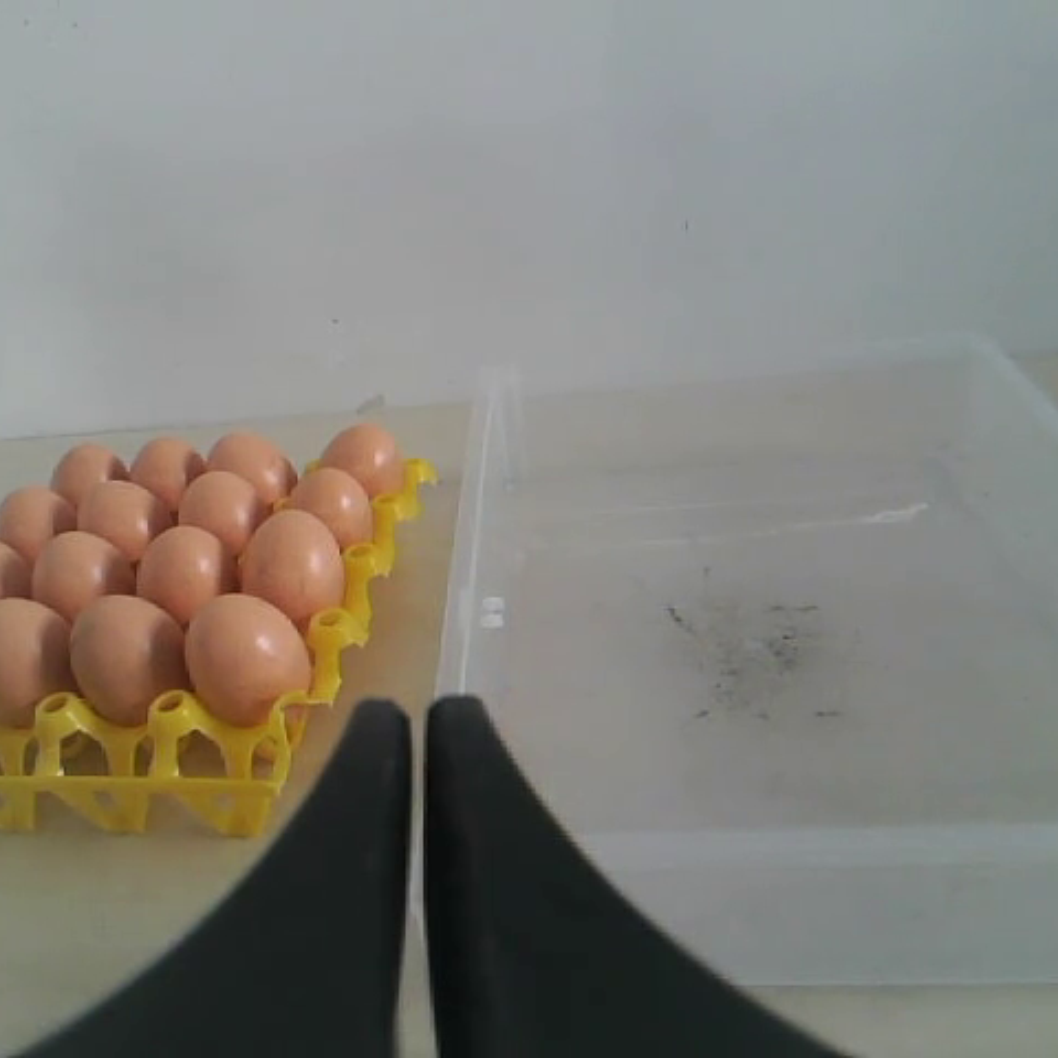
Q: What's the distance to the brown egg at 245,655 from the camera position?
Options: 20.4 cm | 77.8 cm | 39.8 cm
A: 39.8 cm
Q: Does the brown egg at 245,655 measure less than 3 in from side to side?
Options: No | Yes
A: Yes
